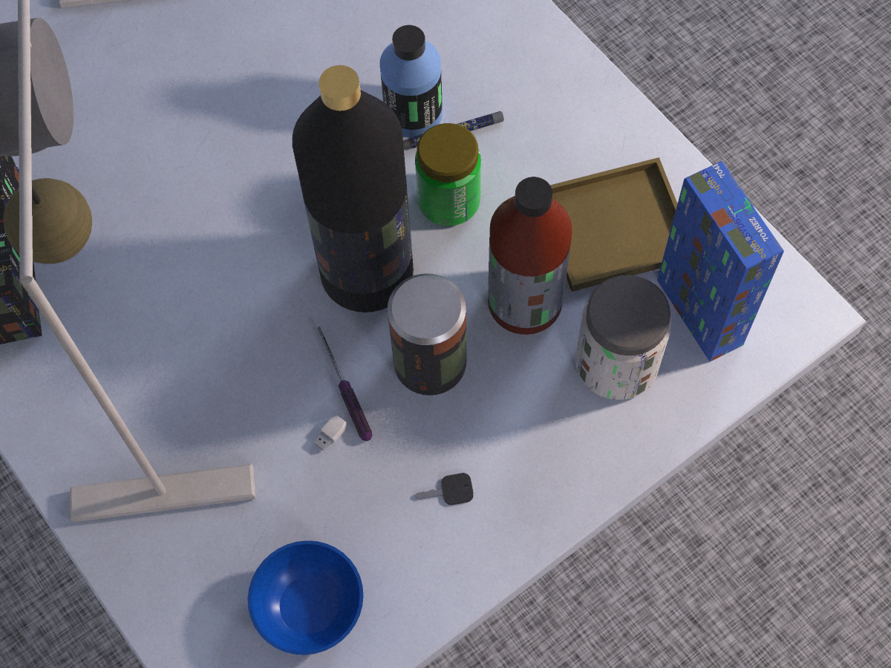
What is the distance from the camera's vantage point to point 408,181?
1.387 meters

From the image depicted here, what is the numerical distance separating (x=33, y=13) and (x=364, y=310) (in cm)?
48.9

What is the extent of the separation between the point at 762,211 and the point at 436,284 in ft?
4.266

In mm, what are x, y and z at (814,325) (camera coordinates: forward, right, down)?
(1318, 339, -8)

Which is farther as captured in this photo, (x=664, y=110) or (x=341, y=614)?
(x=664, y=110)

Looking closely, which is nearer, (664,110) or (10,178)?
(10,178)

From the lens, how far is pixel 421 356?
121.1 cm

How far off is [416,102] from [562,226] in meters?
0.242

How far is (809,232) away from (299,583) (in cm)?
140.3

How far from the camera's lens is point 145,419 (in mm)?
1290

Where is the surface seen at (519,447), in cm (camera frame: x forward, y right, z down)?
(127.4, 6.6, 10.1)

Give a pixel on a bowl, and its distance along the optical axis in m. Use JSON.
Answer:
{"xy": [305, 597], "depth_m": 1.217}

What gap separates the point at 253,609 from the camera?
3.901ft

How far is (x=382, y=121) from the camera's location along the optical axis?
1110mm

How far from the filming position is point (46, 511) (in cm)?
125.7

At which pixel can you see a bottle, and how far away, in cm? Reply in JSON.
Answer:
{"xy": [528, 258], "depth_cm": 118.7}

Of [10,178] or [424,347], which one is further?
[10,178]

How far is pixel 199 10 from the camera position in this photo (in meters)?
1.474

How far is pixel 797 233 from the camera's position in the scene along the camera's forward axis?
7.750 feet
